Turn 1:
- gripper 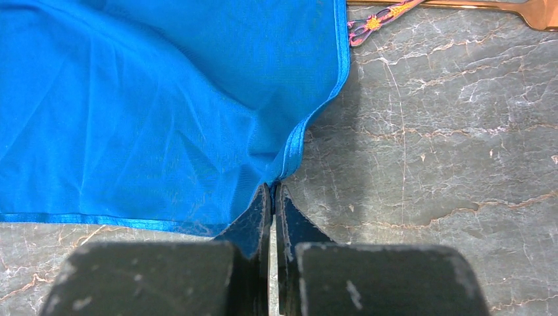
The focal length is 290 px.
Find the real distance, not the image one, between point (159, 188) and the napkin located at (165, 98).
About 7.6 centimeters.
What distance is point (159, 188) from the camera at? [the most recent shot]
About 23.6 centimeters.
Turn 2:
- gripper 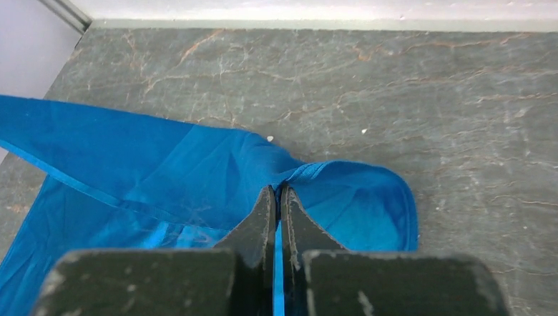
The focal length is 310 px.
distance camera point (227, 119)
About 36.5 centimeters.
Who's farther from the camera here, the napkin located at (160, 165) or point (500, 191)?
The napkin located at (160, 165).
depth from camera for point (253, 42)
About 40.0 centimeters.
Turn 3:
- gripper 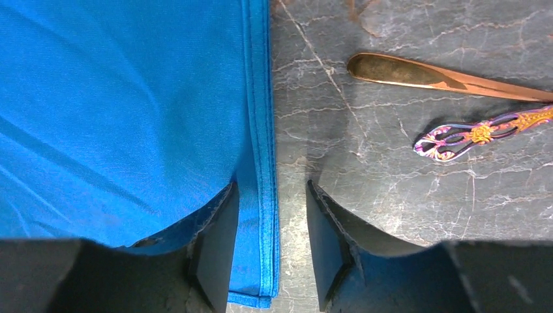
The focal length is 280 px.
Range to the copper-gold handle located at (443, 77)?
About 11.2 centimeters.
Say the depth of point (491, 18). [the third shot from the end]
About 18.6 centimeters.
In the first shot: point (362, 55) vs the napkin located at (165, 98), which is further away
The napkin located at (165, 98).
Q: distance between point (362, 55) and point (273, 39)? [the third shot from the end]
About 6.8 centimeters.
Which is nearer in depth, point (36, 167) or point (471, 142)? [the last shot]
Point (471, 142).
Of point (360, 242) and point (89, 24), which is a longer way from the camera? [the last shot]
Point (89, 24).
